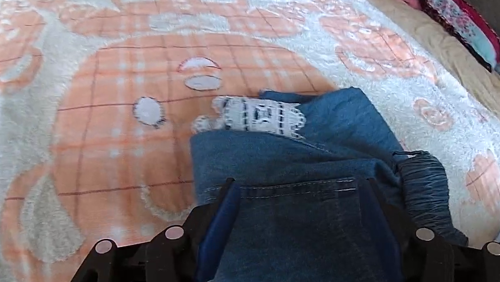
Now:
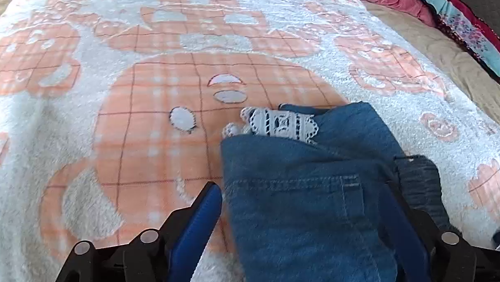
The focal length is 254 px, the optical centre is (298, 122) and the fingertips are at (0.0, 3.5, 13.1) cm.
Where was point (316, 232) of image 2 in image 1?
[307, 251]
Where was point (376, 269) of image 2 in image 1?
out of view
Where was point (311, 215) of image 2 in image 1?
[300, 229]
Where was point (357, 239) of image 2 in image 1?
[356, 258]
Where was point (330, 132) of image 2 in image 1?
[318, 123]
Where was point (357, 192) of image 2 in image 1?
[354, 198]
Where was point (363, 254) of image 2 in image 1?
[364, 276]
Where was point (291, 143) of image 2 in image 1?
[274, 138]
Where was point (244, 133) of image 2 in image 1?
[216, 128]
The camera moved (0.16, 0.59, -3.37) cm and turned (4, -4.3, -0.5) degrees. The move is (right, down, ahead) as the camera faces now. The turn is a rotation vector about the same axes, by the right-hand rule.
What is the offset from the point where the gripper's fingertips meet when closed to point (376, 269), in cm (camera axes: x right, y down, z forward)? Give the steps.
Same point in image 1: out of view, so can't triangulate
Depth ≈ 12.6 cm
Right of the camera ≈ 4.5 cm
Down from the camera ≈ 8.7 cm
From the fingertips = (right, down, depth) − fingertips = (4.5, 8.7, 12.6) − (0.0, 3.5, 13.1) = (4.5, 5.2, -0.5) cm
Between the fingers? no
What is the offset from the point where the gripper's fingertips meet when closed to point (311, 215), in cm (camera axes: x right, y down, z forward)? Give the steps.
Same point in image 1: (300, 229)
Lens distortion: small
Without the rotation = (300, 229) rotated by (-4, 4.3, 0.5) degrees = (318, 251)
Shift in y = 251 − 215 = 36 px
Pixels from centre = 251 − 122 = 129 px
Depth = (focal length × move down − pixels from centre × move ahead) / shift = (254 × 0.59 − 129 × (-3.37)) / 36 = (149.86 − (-434.73)) / 36 = 584.59 / 36 = 16.2 cm
Right of the camera ≈ 0.9 cm
Down from the camera ≈ 6.2 cm
From the fingertips = (right, down, depth) − fingertips = (0.9, 6.2, 16.2) − (0.0, 3.5, 13.1) = (0.9, 2.7, 3.1) cm
Between the fingers? no
